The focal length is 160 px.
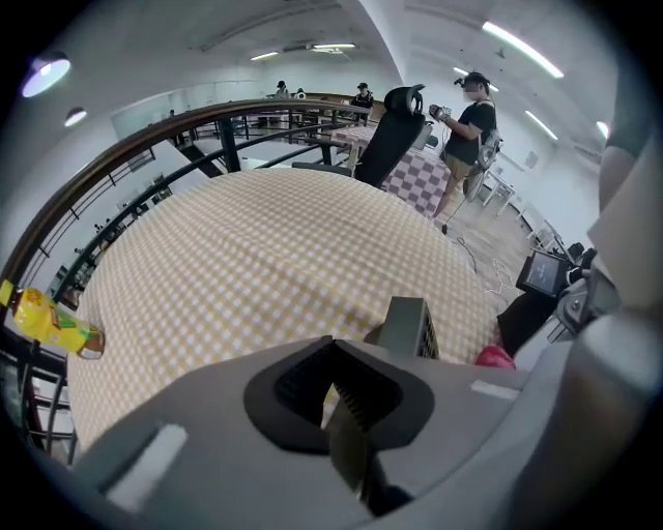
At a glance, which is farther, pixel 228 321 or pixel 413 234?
pixel 413 234

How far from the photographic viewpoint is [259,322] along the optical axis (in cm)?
19.7

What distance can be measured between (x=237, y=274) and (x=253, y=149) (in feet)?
16.342

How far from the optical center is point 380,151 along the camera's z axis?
0.755 meters

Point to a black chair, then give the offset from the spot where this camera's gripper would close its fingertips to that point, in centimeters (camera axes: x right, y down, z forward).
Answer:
[399, 128], offset (32.5, -71.7, 49.0)

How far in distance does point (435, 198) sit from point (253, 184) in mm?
1373

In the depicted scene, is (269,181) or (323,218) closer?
(323,218)

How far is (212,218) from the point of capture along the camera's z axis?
299mm

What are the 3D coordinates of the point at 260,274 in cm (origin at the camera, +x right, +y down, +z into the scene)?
(-11.4, 2.0, 23.5)

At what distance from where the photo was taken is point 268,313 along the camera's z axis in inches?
8.12

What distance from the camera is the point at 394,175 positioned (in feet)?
3.908

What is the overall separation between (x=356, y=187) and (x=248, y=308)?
0.444 m

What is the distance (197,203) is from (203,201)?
19mm

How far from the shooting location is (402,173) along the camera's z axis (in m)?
1.148

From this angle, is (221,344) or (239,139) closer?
(221,344)

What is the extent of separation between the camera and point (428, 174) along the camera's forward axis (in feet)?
3.458

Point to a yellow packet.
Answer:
(52, 325)

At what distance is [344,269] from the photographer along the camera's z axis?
26.7cm

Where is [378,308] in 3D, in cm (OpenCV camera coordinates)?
(7.2, 7.3, 23.2)

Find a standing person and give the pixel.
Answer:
(471, 136)
